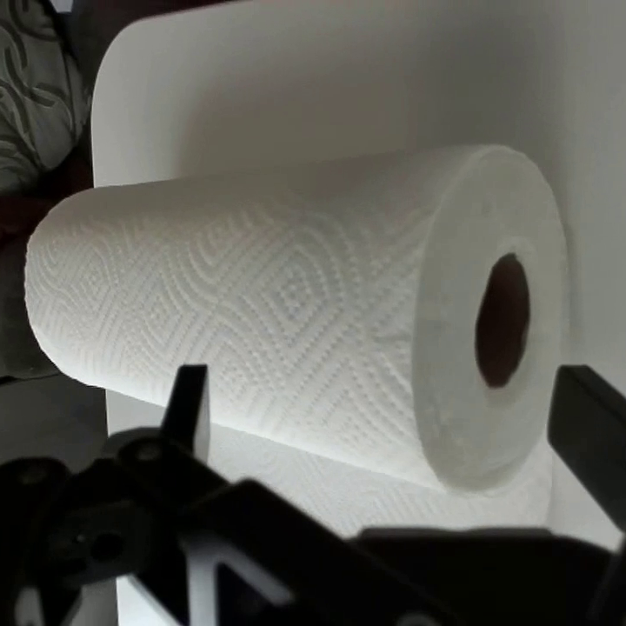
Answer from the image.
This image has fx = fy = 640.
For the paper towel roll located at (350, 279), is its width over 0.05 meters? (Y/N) Y.
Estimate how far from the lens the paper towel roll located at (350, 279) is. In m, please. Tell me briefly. 0.205 meters.
